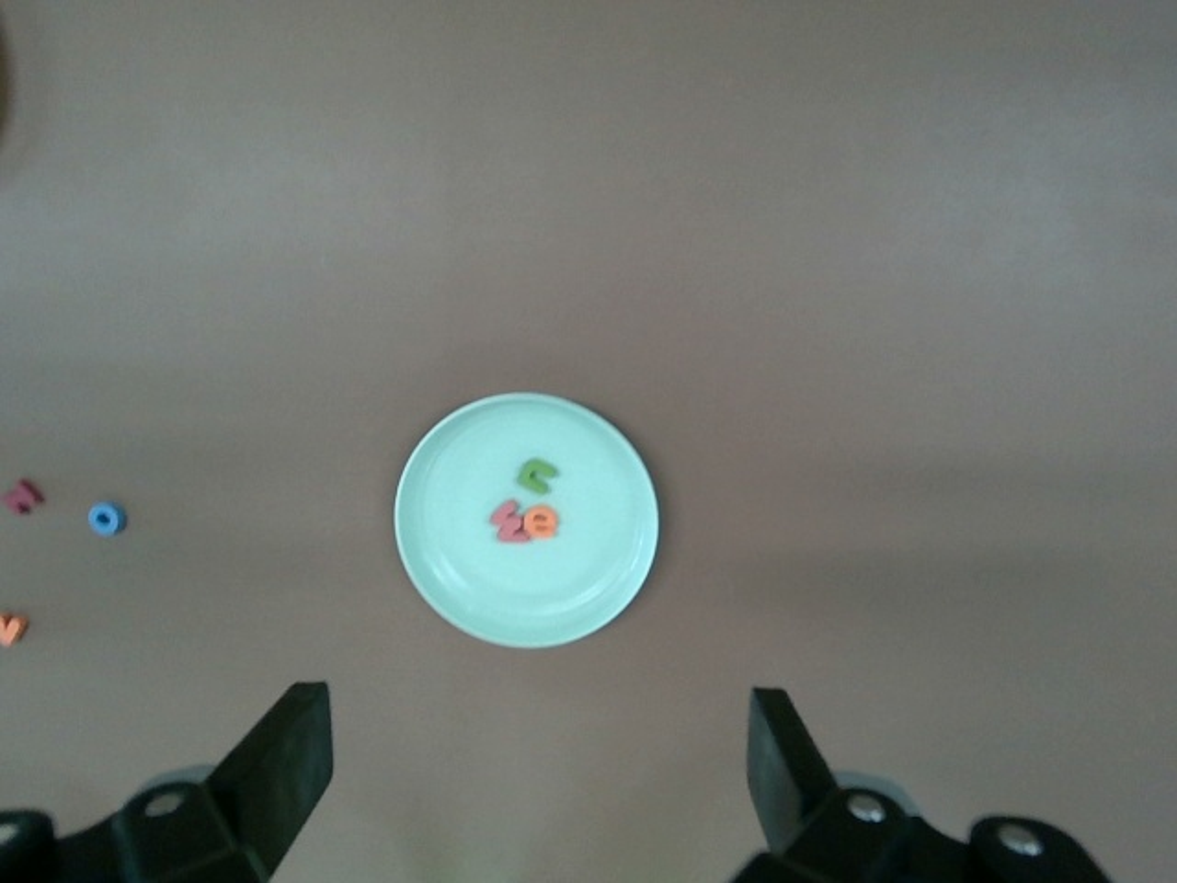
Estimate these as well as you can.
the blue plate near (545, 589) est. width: 7.8 inches.
